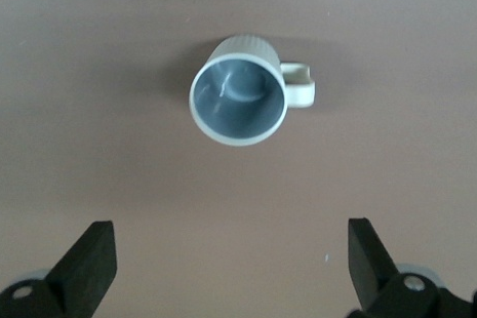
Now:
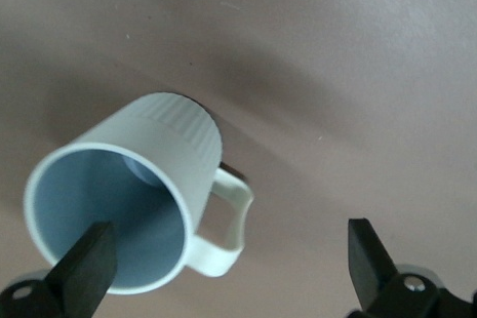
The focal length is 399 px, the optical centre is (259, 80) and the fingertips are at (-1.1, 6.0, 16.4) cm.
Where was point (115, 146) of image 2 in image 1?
[224, 55]
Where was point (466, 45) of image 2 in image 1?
out of view
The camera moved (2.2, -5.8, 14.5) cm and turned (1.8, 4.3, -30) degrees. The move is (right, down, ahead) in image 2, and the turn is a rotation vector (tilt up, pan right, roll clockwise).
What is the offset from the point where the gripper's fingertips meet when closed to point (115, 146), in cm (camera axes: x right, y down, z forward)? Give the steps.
Same point in image 1: (224, 55)
Lens distortion: small
Without the rotation = (224, 55) rotated by (-1.8, -4.3, 30) degrees = (209, 45)
Parallax in y = 45 - 146 = -101 px
Pixels from centre = 45 - 80 = -35 px
Depth = (focal length * move down - pixels from centre * move ahead) / parallax = (399 * (-5.8) - (-35) * 14.5) / (-101) = (-2314.2 - (-507.5)) / (-101) = -1806.7 / (-101) = 17.9 cm
Right of the camera = (x - centre x) * depth / focal length = (115 - 259) * 17.9 / 399 = -6.5 cm
Down from the camera = (y - centre y) * depth / focal length = (146 - 80) * 17.9 / 399 = 3.0 cm
From the fingertips = (right, down, depth) - fingertips = (-6.5, 3.0, 17.9) - (-1.1, 6.0, 16.4) = (-5.4, -3.0, 1.5) cm
Between the fingers? no
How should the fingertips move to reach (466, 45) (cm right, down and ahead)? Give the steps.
Same point in image 1: out of view, so can't triangulate
Estimated depth ≈ 23.8 cm
Right of the camera ≈ 12.5 cm
Down from the camera ≈ -2.1 cm
From the fingertips = (right, down, depth) - fingertips = (12.5, -2.1, 23.8) - (-1.1, 6.0, 16.4) = (13.6, -8.1, 7.4) cm
Between the fingers? no
